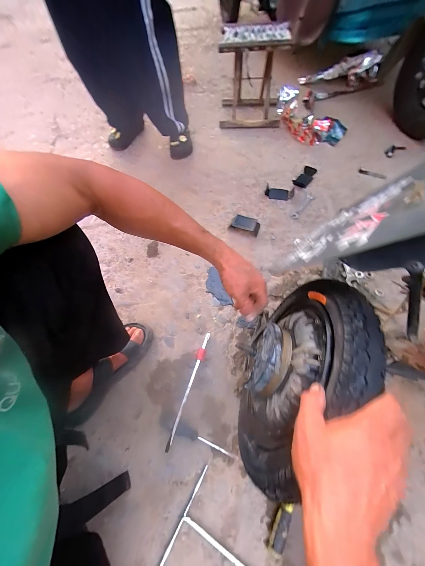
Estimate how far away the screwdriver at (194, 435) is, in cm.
49.3
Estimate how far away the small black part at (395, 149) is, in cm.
91.8
